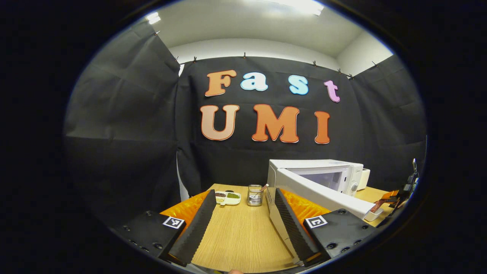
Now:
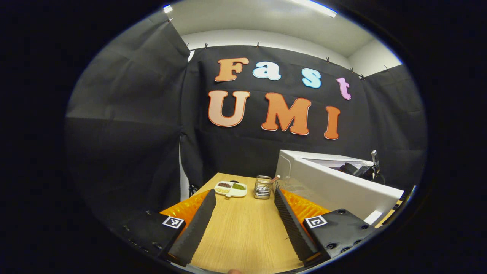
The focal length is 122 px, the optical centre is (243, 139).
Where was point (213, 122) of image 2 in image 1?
[206, 137]
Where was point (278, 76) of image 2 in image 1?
[265, 86]
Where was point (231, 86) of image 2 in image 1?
[221, 100]
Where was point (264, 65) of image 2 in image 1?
[251, 76]
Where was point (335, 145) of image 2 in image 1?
[327, 149]
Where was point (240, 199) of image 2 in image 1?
[234, 206]
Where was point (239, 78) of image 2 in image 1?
[228, 92]
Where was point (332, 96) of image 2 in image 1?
[320, 100]
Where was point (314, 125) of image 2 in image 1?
[303, 132]
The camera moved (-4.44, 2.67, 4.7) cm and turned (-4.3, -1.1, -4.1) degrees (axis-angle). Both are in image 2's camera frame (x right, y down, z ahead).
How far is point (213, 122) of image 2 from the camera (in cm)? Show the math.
Same point in image 1: (206, 137)
Lens distortion: small
Without the rotation = (206, 137) rotated by (4.3, 1.1, 4.1) degrees = (209, 125)
Parallax in x = 209 - 213 = -4 px, too small to triangulate
Depth by eye ≈ 90.0 cm
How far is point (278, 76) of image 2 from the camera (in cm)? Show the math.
Same point in image 1: (265, 86)
Lens distortion: too large to triangulate
Depth by eye ≈ 86.8 cm
